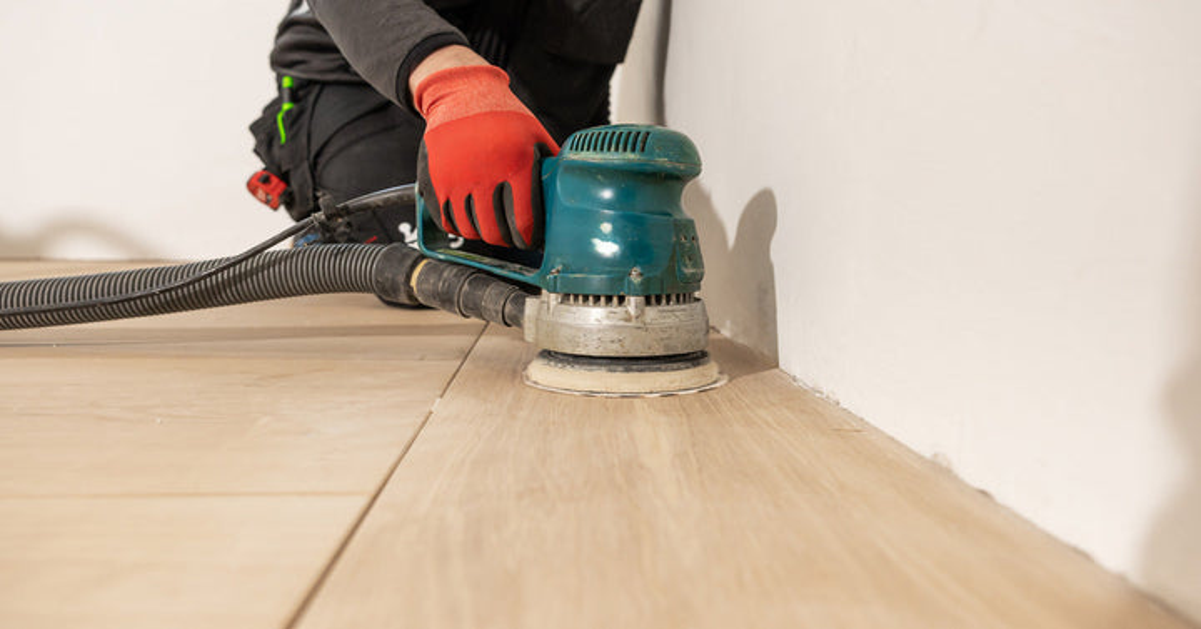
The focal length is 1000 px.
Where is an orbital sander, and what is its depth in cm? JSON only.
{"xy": [611, 269], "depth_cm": 72.4}
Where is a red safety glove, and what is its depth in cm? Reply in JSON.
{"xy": [481, 157], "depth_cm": 77.3}
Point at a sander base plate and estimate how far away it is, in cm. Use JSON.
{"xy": [624, 374], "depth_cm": 73.1}
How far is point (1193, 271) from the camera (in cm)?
40.7
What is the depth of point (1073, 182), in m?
0.46
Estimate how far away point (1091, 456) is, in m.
0.45
